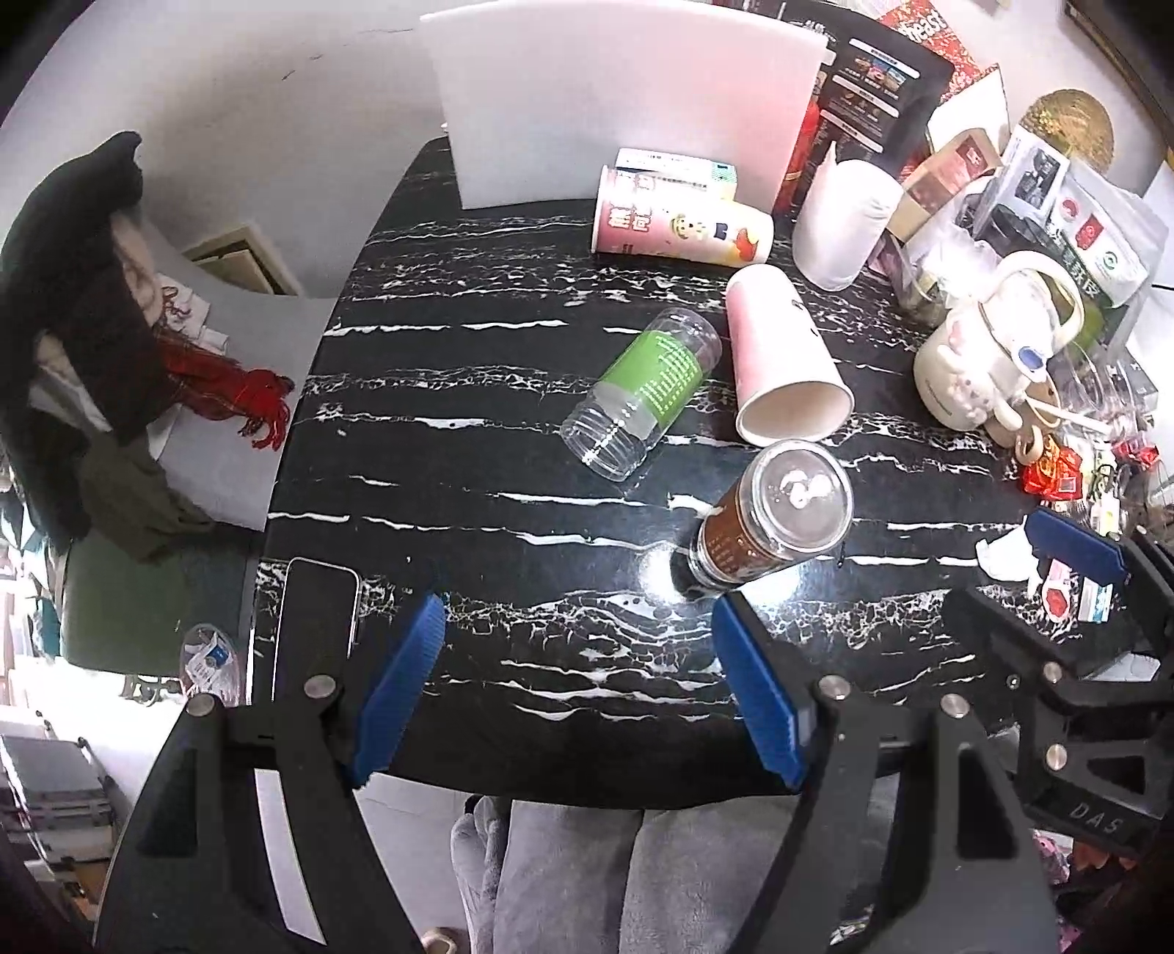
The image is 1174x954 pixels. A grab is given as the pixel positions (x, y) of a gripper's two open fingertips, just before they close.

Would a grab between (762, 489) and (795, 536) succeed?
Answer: No

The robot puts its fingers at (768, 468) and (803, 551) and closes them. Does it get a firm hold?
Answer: No

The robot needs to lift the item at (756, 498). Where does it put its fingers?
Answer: [[737, 451], [818, 575]]

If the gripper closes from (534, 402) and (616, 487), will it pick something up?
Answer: No

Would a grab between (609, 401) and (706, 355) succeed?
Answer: No

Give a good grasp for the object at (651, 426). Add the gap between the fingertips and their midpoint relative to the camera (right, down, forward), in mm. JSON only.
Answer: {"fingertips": [[605, 365], [692, 423]], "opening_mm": 78, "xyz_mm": [49, -55, 320]}

